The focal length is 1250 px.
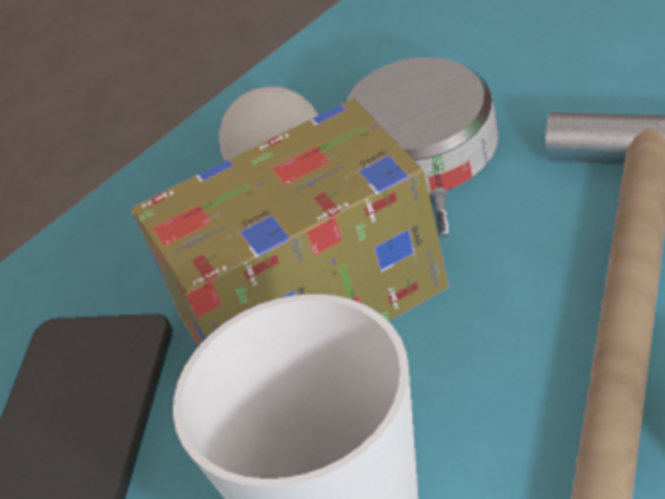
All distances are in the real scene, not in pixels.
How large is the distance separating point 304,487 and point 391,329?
7.1 cm

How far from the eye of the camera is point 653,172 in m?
0.620

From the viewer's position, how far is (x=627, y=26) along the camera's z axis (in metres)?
0.745

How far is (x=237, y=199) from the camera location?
1.912ft

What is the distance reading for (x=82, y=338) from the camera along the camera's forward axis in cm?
64.8

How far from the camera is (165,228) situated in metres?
0.579

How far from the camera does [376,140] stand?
592 mm

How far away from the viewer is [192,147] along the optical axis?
0.749m

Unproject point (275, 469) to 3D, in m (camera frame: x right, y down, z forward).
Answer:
(-0.024, 0.093, 0.537)

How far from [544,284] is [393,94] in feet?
0.474

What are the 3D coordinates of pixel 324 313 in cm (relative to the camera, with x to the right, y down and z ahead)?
(-0.3, 2.5, 49.7)

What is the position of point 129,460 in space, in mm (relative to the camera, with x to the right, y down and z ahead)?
(-93, 97, 589)

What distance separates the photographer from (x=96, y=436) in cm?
60.1

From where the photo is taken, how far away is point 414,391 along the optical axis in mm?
589

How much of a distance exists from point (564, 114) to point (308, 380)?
0.231m
